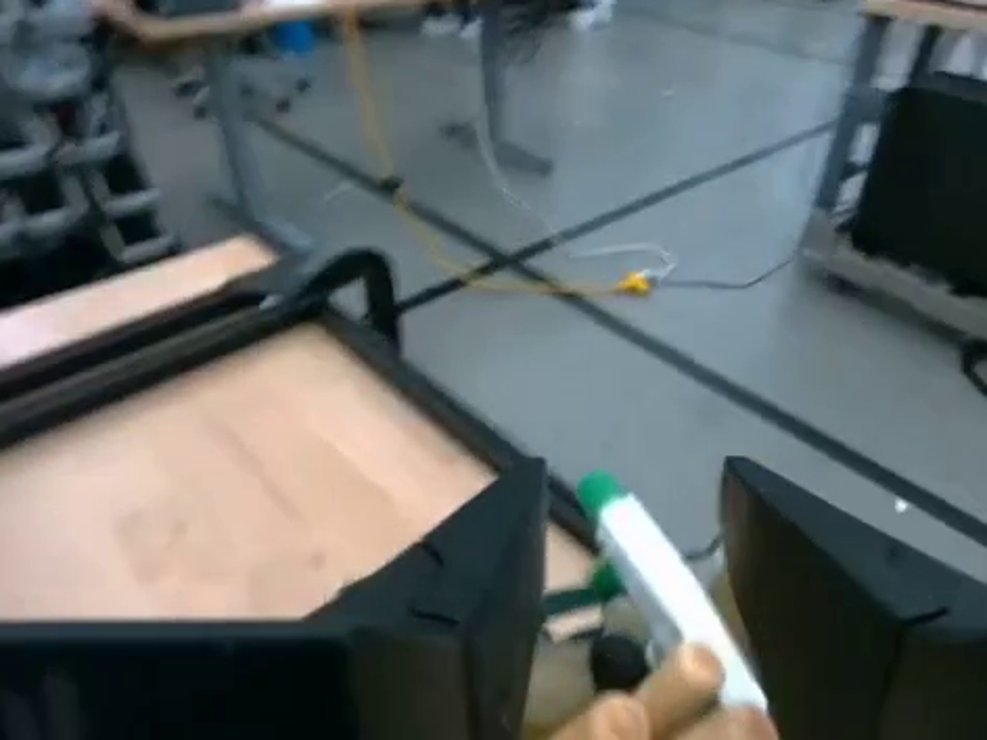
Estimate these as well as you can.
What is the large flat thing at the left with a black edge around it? It's a light wooden surface, like a tabletop or board, with a black frame.
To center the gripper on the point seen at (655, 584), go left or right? right
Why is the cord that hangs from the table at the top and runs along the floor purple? That cord isn't purple; it's yellow.
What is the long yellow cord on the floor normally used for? Carrying electrical power
